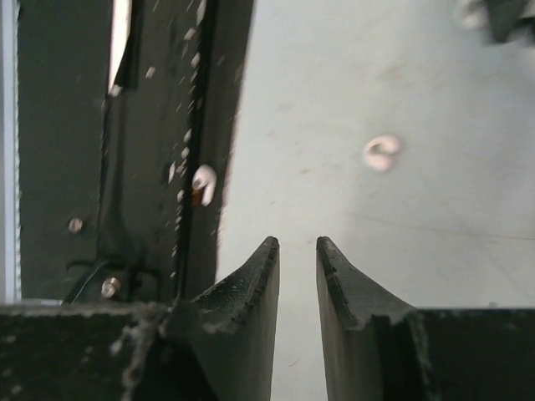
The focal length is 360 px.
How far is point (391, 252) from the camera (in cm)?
30.7
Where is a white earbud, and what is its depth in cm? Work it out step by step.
Position in the image: (205, 175)
Edge pixels: (204, 164), (204, 205)
Apparent span = 205 - 164 = 41 px
True span ≈ 3.2 cm
Depth = focal length * true span / apparent span = 360 * 3.2 / 41 = 28.1 cm
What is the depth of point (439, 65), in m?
0.271
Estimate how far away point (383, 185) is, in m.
0.291
